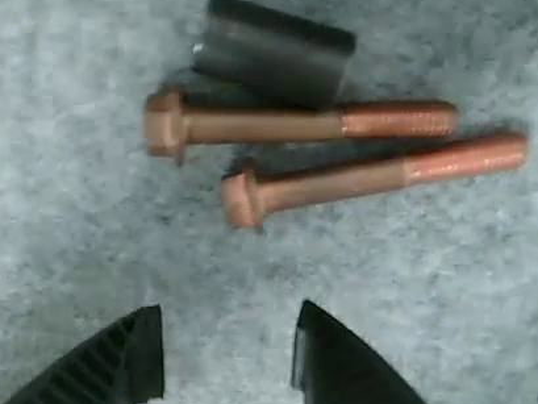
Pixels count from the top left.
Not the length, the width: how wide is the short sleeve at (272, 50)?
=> Roughly 1.8 centimetres.
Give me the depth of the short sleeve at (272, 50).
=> Roughly 12.1 centimetres.
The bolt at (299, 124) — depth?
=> Roughly 13.0 centimetres.
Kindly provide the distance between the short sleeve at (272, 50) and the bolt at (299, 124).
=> Roughly 1.7 centimetres.
